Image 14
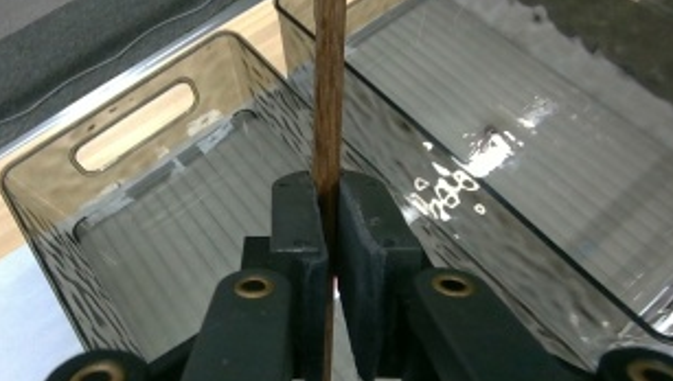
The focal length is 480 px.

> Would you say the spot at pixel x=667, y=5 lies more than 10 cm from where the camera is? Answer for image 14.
yep
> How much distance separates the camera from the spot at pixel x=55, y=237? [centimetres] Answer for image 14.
25.8 cm
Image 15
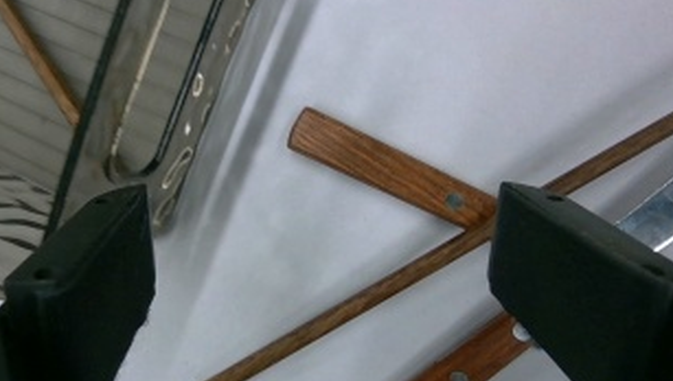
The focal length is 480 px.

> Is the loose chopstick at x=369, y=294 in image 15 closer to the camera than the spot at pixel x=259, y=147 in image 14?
yep
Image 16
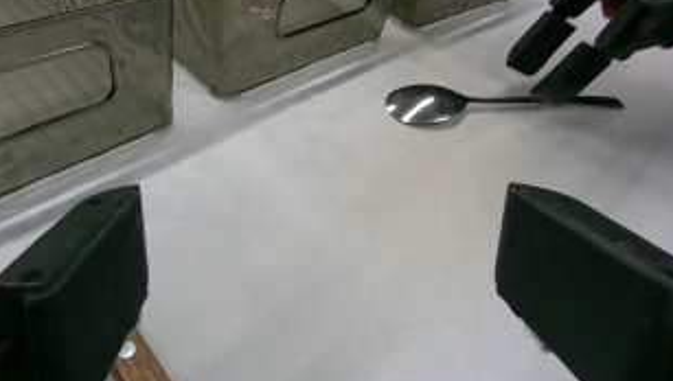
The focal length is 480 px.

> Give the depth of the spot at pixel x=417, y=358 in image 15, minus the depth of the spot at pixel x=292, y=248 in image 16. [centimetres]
-3.1 cm
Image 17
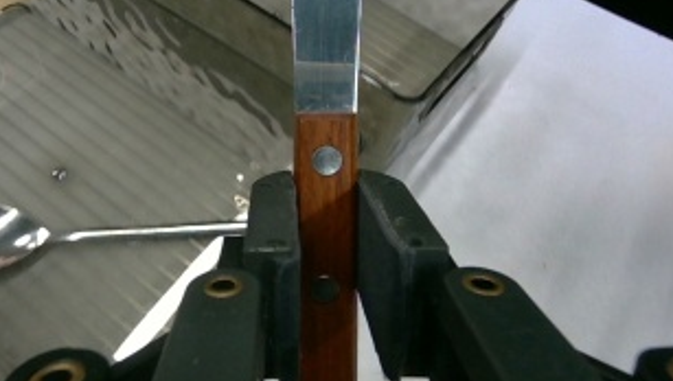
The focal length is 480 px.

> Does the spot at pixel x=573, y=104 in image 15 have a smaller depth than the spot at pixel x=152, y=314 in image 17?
yep
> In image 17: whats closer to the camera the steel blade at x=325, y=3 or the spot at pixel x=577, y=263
the steel blade at x=325, y=3
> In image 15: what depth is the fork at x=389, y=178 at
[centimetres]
16.9 cm
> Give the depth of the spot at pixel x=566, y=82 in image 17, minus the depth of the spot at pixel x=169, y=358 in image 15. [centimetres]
16.9 cm
